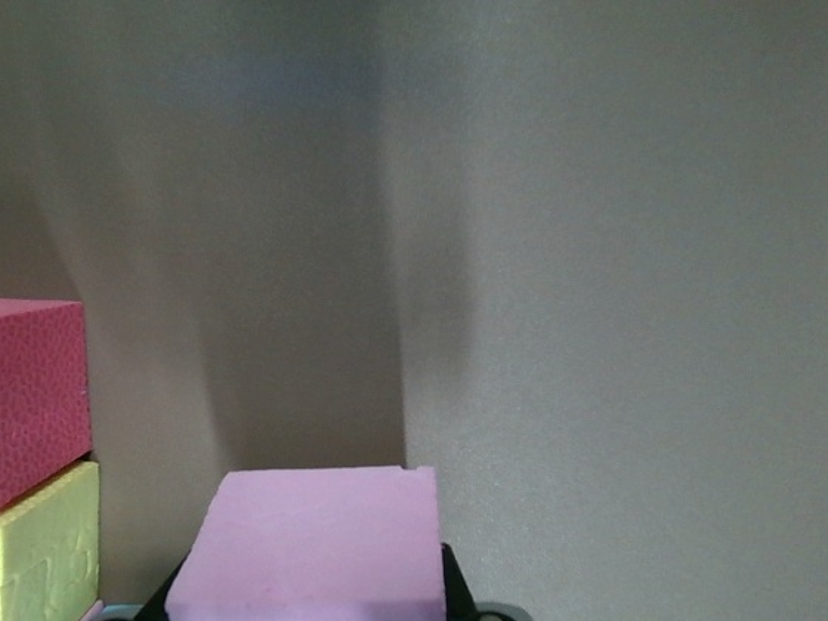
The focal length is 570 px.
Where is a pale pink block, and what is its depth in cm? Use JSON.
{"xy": [303, 605], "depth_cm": 11.5}
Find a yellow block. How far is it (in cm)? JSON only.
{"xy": [15, 569], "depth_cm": 18.2}
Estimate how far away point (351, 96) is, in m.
0.201
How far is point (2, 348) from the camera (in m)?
0.177
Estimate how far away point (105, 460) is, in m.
0.231
